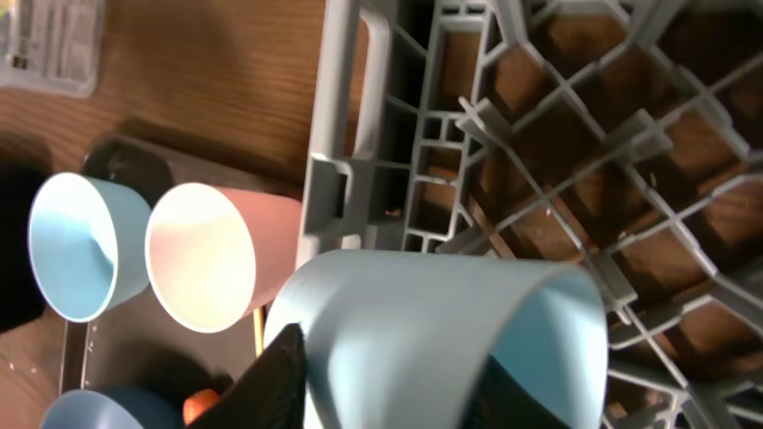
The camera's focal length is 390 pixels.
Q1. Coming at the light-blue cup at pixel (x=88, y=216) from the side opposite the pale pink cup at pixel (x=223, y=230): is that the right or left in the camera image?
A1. left

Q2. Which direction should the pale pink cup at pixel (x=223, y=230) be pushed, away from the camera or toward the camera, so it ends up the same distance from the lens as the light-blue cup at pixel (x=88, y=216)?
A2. away from the camera

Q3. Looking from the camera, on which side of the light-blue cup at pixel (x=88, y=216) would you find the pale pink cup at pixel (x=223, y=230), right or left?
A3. right

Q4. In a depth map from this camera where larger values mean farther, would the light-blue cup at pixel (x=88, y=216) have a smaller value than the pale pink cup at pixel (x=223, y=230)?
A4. no

